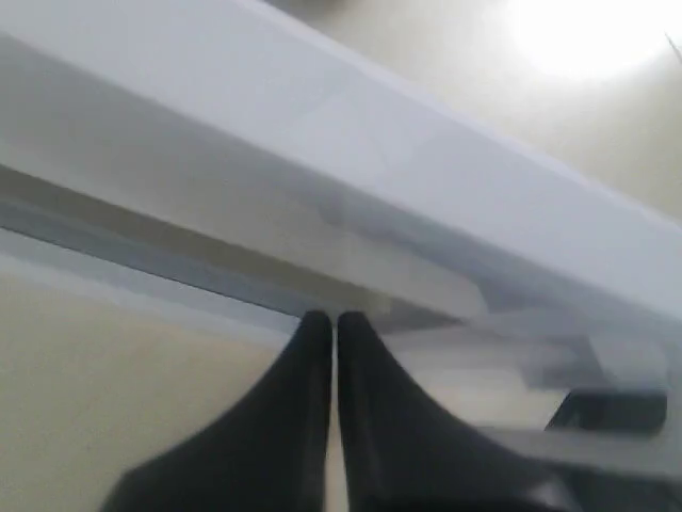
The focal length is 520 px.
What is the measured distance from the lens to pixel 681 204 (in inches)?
19.71

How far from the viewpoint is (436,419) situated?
0.07m

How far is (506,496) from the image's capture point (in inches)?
1.96

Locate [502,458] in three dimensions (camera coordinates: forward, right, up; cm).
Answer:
(6.0, 1.8, -2.6)

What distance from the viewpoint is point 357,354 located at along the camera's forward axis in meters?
0.09

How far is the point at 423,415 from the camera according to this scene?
7.2 cm

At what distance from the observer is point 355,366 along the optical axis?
9.1 centimetres

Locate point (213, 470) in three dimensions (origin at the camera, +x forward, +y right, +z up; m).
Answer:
(0.057, -0.013, -0.026)

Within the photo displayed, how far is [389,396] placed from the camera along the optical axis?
79mm

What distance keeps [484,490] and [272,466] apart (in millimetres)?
22

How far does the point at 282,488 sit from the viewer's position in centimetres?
5.1

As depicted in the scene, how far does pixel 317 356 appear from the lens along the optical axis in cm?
9.6

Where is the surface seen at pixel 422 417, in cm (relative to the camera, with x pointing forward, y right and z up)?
(7.2, 1.1, -2.5)
